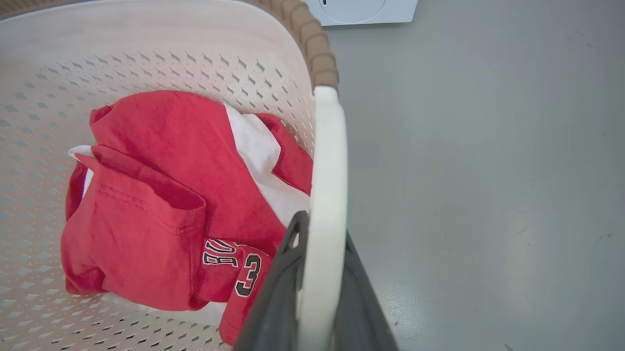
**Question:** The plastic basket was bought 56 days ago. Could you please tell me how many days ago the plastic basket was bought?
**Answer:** The plastic basket was bought 56 days ago.

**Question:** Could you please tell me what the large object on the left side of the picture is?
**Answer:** It is a white plastic basket with small holes in its sides.

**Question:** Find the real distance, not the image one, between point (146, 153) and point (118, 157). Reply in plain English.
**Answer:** Just about 0.7 inches.

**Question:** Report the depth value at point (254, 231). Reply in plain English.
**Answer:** 6.4 inches, roughly.

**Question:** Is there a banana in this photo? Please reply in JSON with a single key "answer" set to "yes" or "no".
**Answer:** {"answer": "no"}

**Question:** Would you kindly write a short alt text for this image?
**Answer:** A robot's dark gripper at the rim of a white basket holding red and white clothing, on a plain grey floor.

